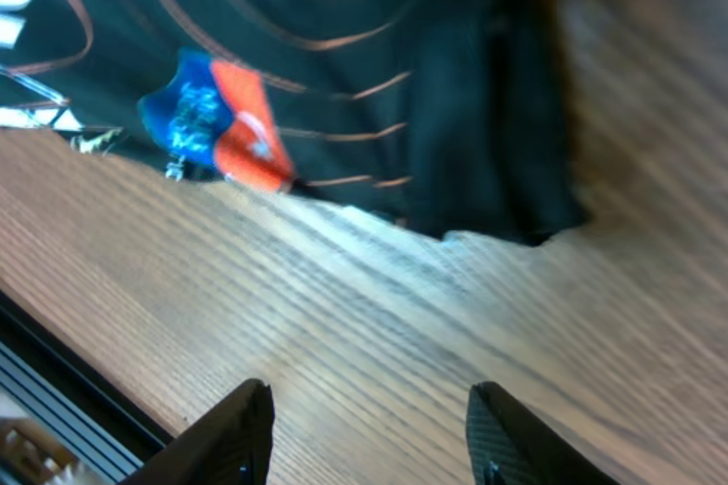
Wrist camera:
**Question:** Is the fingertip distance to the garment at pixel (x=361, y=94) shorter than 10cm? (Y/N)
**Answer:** Y

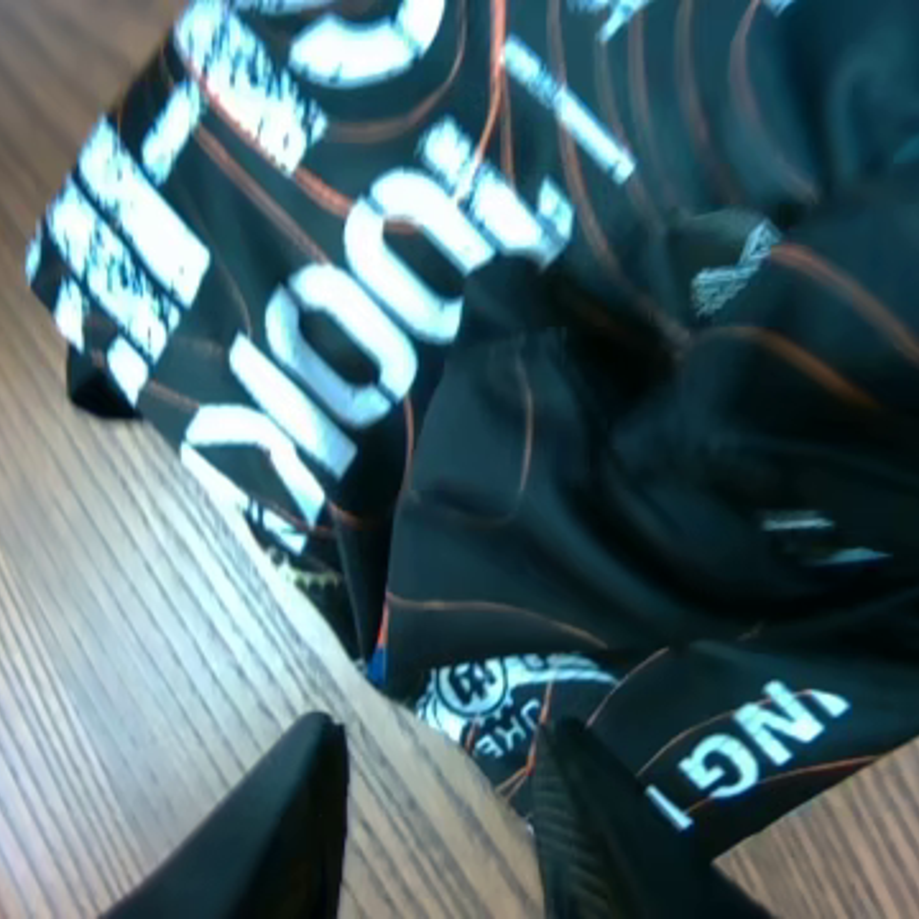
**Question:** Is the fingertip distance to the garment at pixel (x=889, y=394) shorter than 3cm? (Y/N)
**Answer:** N

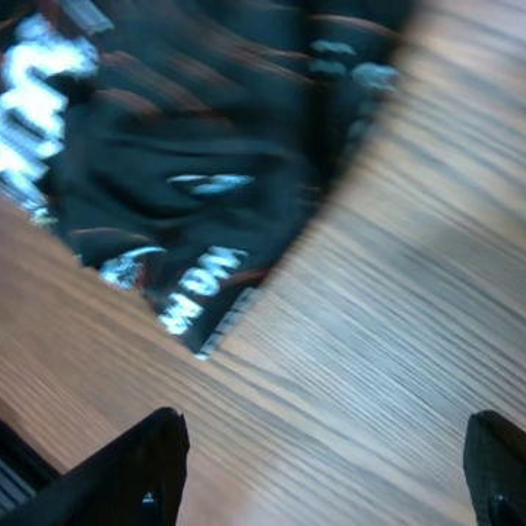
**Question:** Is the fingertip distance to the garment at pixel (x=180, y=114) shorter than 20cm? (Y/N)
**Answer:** Y

